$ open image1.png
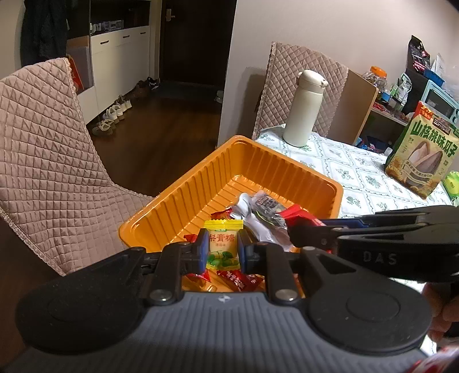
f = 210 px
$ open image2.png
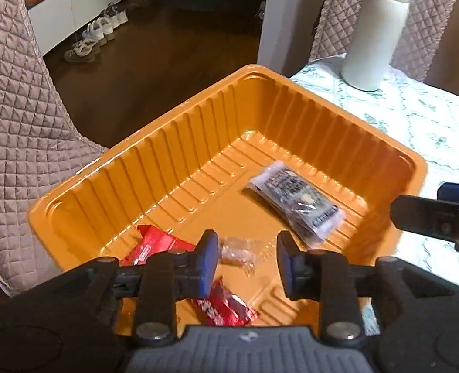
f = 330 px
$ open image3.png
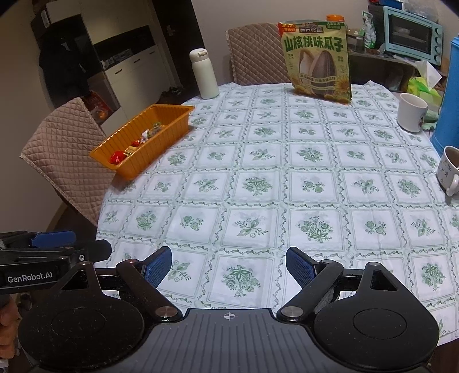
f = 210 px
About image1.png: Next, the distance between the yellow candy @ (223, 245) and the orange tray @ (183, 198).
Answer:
The orange tray @ (183, 198) lies at a distance from the yellow candy @ (223, 245) of about 151mm.
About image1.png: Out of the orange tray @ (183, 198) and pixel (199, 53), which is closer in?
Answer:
Between the orange tray @ (183, 198) and pixel (199, 53), the lens is nearest to the orange tray @ (183, 198).
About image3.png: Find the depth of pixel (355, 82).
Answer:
The camera depth at pixel (355, 82) is 1117mm.
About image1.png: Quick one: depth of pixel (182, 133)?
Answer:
The distance between the lens and pixel (182, 133) is 1826mm.
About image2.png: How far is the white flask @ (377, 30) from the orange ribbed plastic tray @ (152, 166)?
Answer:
The distance of the white flask @ (377, 30) from the orange ribbed plastic tray @ (152, 166) is about 333mm.
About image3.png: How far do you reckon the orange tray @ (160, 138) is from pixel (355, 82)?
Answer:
The distance separating the orange tray @ (160, 138) and pixel (355, 82) is roughly 1363mm.
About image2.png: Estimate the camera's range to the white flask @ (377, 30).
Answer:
The camera is separated from the white flask @ (377, 30) by 362mm.
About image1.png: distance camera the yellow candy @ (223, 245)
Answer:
The z-distance from the camera to the yellow candy @ (223, 245) is 145mm.
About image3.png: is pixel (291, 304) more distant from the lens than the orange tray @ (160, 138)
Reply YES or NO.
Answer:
NO
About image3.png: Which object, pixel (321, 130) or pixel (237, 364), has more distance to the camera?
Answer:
Seen from the camera, of pixel (321, 130) and pixel (237, 364) the further one is pixel (321, 130).
